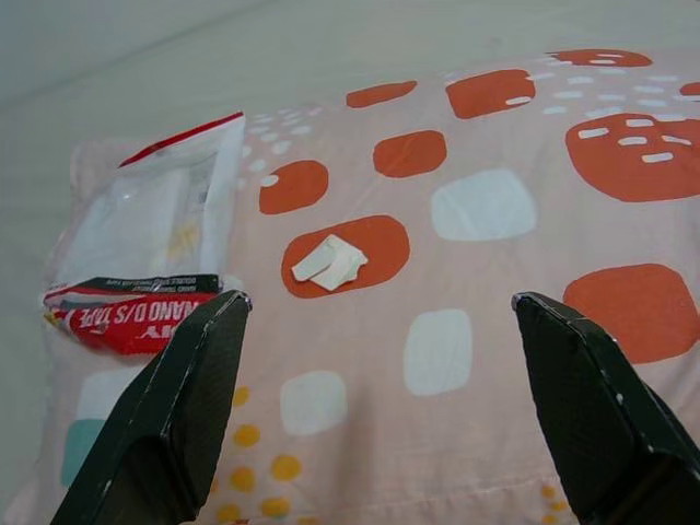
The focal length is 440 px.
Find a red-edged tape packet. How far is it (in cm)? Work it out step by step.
Location: (125, 316)
Edge pixels: (131, 279), (133, 354)
Size in pixels = √((133 - 131)² + (354 - 279)²) = 75 px
Physical size ≈ 4.4 cm
Depth = focal length × physical size / size in pixels = 440 × 4.4 / 75 = 25.8 cm
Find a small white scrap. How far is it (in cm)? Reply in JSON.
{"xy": [334, 263], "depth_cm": 26.4}
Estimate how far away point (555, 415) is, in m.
0.087
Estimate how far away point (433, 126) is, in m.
0.304
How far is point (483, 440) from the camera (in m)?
0.223
